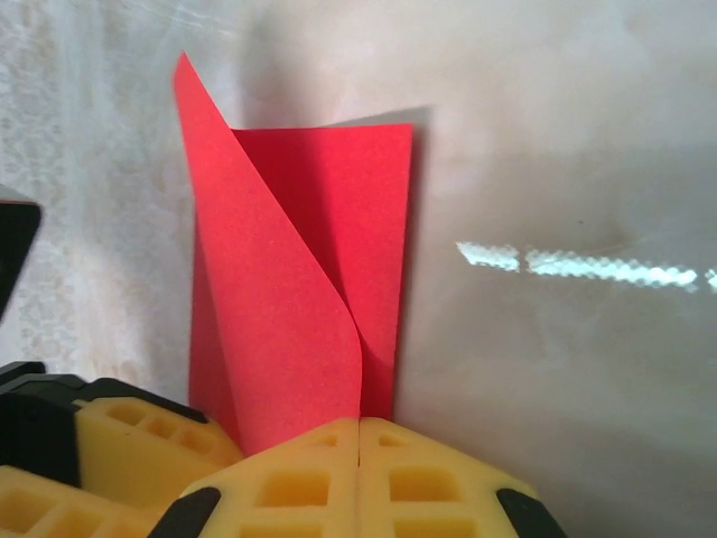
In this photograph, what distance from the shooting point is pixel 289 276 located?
0.340ft

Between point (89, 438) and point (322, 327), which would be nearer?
point (322, 327)

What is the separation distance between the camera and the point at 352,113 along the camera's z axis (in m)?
0.094

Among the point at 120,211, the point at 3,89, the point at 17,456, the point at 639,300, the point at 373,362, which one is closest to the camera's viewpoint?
the point at 639,300

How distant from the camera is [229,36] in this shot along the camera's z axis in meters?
0.124

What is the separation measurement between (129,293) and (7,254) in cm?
10.2

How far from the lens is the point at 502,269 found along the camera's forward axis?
7.4 cm

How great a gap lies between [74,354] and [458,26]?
0.305 meters

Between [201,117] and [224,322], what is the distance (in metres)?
0.055

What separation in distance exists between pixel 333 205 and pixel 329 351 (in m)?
0.032

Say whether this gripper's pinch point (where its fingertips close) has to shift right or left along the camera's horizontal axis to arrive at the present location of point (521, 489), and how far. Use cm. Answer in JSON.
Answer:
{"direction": "right", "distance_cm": 2.3}

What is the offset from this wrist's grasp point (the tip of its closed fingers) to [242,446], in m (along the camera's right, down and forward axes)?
(-0.035, 0.016, 0.038)

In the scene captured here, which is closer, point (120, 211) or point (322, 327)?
point (322, 327)

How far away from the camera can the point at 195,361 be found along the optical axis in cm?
15.3

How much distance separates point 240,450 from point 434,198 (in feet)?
0.326

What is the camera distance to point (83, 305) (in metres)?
0.256

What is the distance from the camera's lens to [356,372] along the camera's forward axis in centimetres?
9.4

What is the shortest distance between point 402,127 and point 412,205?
0.015 metres

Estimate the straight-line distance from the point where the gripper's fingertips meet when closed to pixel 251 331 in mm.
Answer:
41

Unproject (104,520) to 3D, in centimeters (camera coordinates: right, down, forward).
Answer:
(-5.6, 5.4, 9.6)

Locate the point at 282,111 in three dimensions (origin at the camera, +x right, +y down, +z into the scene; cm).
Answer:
(-1.9, -4.1, 11.0)

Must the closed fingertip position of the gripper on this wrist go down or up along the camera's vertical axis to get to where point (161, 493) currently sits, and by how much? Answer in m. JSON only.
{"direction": "down", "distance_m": 0.025}

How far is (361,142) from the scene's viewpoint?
0.294ft

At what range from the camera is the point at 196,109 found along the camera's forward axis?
114mm

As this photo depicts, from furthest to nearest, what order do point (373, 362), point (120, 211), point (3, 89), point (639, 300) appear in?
point (3, 89), point (120, 211), point (373, 362), point (639, 300)

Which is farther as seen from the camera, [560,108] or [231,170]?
[231,170]

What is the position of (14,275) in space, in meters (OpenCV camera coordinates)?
(-0.083, 0.000, 0.105)
